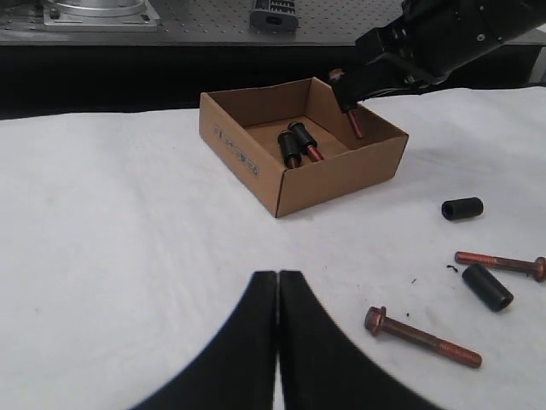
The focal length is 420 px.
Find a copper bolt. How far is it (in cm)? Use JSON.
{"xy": [376, 322], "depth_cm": 26.6}
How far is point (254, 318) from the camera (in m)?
0.09
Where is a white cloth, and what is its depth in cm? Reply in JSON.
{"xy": [133, 239], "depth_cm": 30.8}
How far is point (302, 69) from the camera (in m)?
0.57
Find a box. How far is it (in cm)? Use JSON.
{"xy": [260, 117], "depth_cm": 46.9}
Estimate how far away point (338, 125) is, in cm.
46.1
